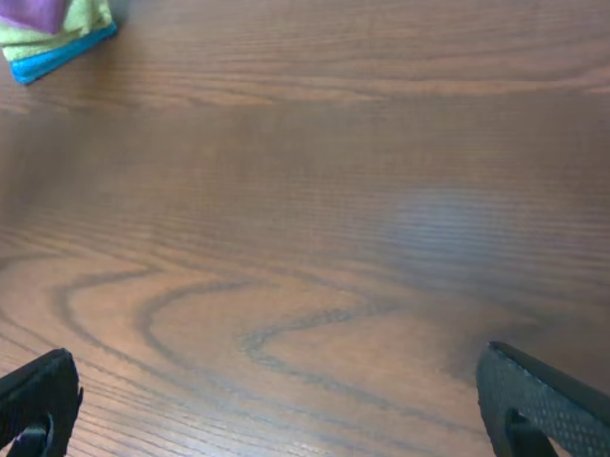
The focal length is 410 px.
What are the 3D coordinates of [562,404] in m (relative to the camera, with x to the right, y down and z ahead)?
(0.042, 0.029, 0.071)

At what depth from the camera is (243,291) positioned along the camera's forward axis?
31.1 centimetres

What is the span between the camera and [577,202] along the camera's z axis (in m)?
0.284

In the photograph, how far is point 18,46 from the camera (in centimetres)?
48.7

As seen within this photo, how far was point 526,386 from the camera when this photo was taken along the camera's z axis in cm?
7.8

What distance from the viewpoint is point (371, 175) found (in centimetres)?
33.1

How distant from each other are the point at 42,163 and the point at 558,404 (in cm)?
51.5

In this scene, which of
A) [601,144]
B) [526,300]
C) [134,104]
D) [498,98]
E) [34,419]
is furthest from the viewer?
[134,104]

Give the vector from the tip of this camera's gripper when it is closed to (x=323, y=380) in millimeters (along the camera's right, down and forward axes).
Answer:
(20, 64, 174)

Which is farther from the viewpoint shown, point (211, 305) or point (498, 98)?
point (498, 98)

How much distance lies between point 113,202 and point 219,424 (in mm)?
234

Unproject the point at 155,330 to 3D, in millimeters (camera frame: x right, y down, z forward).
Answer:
(-117, 80, 313)

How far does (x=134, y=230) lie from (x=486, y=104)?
31.5cm

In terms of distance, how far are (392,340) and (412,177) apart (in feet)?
0.411

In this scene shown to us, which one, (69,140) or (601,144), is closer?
(601,144)

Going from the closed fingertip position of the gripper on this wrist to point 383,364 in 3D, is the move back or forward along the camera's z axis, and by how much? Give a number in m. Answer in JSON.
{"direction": "forward", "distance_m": 0.170}

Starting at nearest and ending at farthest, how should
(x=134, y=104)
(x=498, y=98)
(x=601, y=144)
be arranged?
(x=601, y=144) < (x=498, y=98) < (x=134, y=104)

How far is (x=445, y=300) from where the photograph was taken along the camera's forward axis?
27.5 cm

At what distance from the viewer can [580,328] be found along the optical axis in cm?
25.1

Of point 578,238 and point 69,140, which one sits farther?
point 69,140

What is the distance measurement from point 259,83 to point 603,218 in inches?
11.98

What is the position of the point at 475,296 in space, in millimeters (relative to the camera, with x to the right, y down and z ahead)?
(108, 43, 272)

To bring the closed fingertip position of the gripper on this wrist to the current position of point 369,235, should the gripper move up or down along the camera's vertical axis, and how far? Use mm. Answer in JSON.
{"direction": "up", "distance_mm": 29}

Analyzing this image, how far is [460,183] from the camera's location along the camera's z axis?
0.310m

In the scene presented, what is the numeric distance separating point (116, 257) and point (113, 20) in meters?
0.378

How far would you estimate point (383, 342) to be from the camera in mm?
271

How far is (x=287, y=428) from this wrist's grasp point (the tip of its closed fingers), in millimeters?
190
